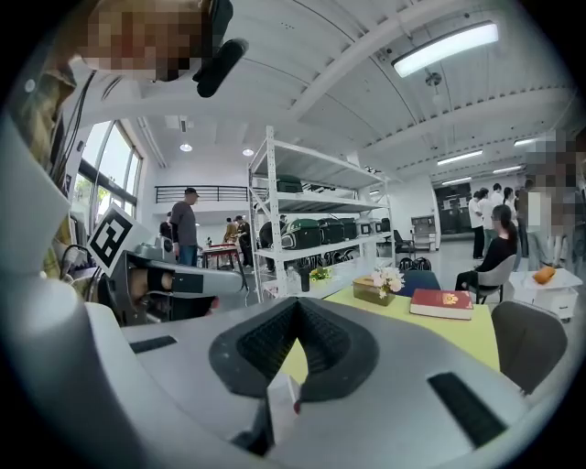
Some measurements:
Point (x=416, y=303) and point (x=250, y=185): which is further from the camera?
point (x=250, y=185)

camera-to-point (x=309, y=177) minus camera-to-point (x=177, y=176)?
roughly -3.43 meters

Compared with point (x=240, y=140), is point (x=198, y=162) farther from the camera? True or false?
true

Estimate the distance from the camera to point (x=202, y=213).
roughly 5.97 meters

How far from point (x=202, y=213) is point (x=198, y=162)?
roughly 2.65 meters

